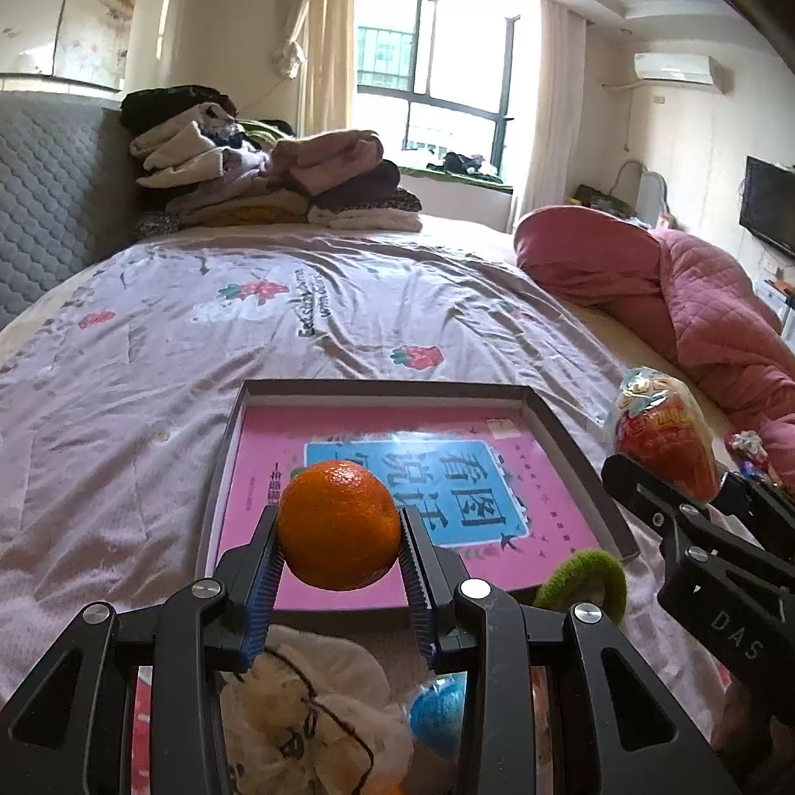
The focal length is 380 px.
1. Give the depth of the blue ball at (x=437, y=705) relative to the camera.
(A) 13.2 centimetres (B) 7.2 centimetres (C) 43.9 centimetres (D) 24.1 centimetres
A
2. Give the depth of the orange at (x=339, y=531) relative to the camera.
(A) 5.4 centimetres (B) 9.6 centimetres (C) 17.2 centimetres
B
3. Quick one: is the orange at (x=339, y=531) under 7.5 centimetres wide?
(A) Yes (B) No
A
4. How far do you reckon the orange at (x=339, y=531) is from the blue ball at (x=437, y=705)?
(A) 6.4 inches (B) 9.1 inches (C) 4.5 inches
C
